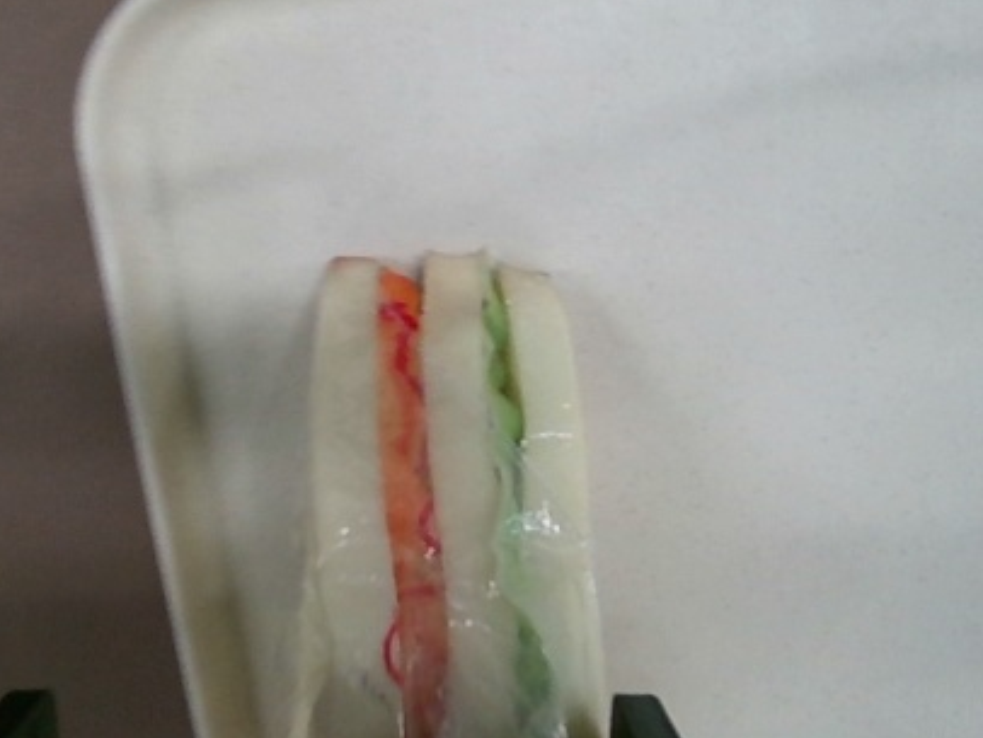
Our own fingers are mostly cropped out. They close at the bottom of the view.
How far must I translate sideways so my jaws align with the sandwich located at (453, 540)?
Right: 1.9cm
What's the depth to the sandwich located at (453, 540)?
Around 14.6cm
Give me the in-plane correction for aiming the gripper at the cream tray located at (841, 175).
Right: 9.9cm / up: 9.4cm
Given the wrist camera frame, should the end effector be moved up or down to point directly at the sandwich located at (453, 540)?
Up
Project the fingertip-to-cream tray located at (841, 175) vector onto the approach axis: how long is it?
Around 4.1cm
